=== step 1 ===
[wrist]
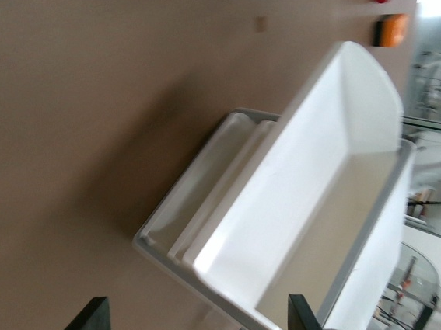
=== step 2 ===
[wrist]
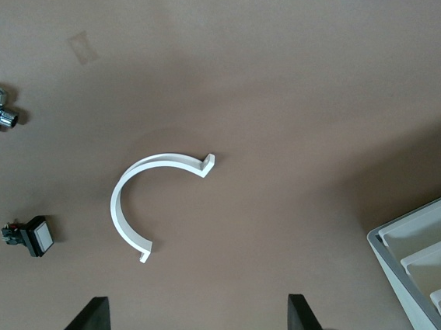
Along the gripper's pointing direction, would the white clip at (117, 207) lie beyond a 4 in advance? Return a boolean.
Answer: true
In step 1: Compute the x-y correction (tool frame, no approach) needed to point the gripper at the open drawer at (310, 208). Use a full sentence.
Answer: Lining up the fingers on the open drawer at (310, 208) means moving them 5.1 in right and 0.6 in up.
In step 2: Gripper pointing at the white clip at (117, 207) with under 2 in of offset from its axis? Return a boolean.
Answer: false
